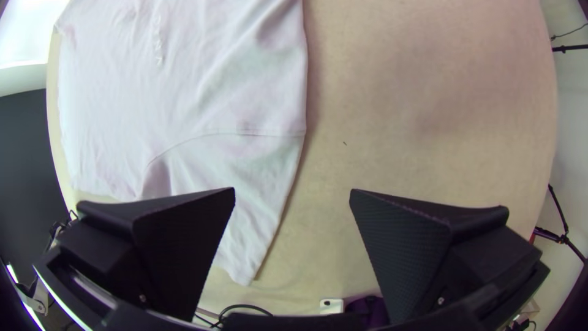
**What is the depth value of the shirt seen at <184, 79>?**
6.7 inches.

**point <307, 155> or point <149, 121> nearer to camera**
Point <307, 155>.

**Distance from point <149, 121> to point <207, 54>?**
4.0 inches.

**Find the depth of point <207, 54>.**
6.3 inches.

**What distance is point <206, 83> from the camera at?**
6.5 inches.

